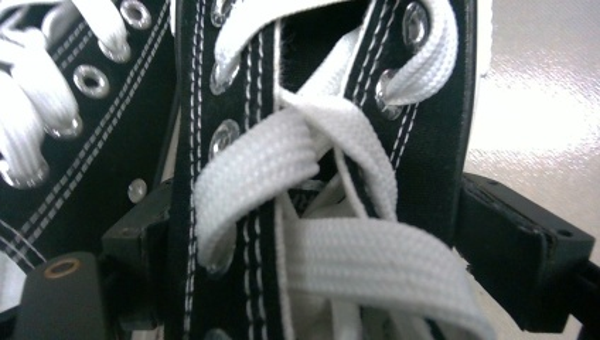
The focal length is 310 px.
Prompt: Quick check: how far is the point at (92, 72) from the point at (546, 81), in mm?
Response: 387 millimetres

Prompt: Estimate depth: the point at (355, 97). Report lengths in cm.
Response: 6.7 centimetres

